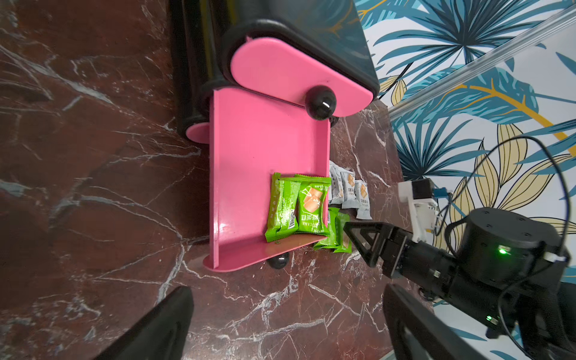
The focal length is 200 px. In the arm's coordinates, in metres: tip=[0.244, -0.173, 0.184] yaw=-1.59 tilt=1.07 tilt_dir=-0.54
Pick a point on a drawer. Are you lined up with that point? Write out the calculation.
Drawer: pixel (249, 156)
Where the gripper would land if lowered vertically: (178, 280)
Offset right in the image ~ 0.038 m
Offset up in the image ~ 0.127 m
Image right, in the arm's axes = (cos(yaw), sin(yaw)) = (cos(-1.59), sin(-1.59)) = (-0.019, -1.000)
Image up, in the arm's axes = (-sin(yaw), cos(yaw)) = (1.000, -0.019)
Move = offset right * image right + offset up * image up = 0.038 * (-0.019, -1.000) + 0.127 * (1.000, -0.019) = (0.126, -0.040) m
New position = tip + move = (0.244, -0.173) + (0.126, -0.040) = (0.370, -0.213) m
Distance to move = sqrt(0.126**2 + (-0.040)**2) = 0.132 m
Lined up (within 0.02 m)? 0.132 >= 0.02, so no
